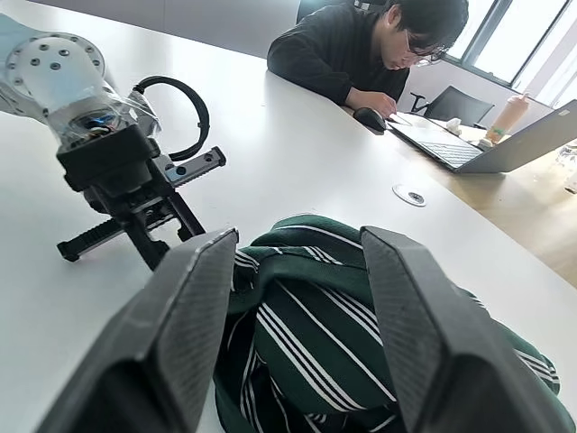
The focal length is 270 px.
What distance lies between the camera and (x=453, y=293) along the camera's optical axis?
6.1cm

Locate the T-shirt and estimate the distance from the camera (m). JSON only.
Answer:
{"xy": [306, 344], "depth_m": 0.148}

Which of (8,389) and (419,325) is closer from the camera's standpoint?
(419,325)

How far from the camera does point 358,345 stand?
0.467ft

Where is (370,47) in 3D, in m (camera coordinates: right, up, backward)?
(0.252, 0.578, -0.877)

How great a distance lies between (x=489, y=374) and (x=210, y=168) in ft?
0.610

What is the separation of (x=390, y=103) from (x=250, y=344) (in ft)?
2.866

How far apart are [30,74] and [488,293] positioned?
1.533 ft

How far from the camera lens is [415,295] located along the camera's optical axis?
0.062m

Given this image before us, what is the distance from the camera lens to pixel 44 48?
7.21 inches

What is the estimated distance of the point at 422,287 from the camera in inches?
2.45

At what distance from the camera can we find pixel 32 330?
0.539 feet

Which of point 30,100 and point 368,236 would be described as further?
point 30,100

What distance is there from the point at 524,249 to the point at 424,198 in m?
0.170

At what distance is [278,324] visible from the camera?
155mm

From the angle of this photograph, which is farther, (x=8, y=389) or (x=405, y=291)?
(x=8, y=389)

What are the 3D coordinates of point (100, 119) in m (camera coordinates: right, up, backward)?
(-0.123, 0.070, -0.176)

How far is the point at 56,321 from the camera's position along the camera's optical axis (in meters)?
0.172
